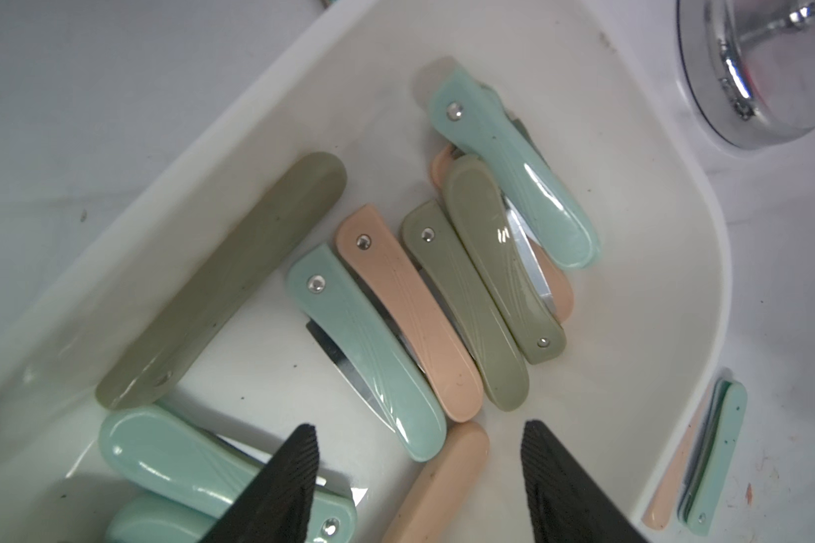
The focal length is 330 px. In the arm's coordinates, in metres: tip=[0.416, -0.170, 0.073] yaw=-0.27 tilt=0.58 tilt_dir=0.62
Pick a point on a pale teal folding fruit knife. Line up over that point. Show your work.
Pale teal folding fruit knife: pixel (468, 116)
Spot straight below the gripper: (367, 379)
Error right in the image ≈ 0.038 m
Error up in the image ≈ 0.097 m
Image right, in the arm's axes = (cos(yaw), sin(yaw)) = (cos(-0.27), sin(-0.27)) = (0.964, -0.267)
Image up, in the arm's axes = (-sin(yaw), cos(yaw)) = (0.267, 0.964)
Move = error right · image right + error up · image up = 0.038 · (0.964, -0.267) + 0.097 · (0.267, 0.964) = (0.063, 0.083) m
Target = tip + move = (0.416, -0.170) + (0.063, 0.083) = (0.479, -0.087) m
Length of the move = √(0.063² + 0.083²) = 0.104 m
Lined up already (within 0.02 m)? 0.104 ≥ 0.02, so no
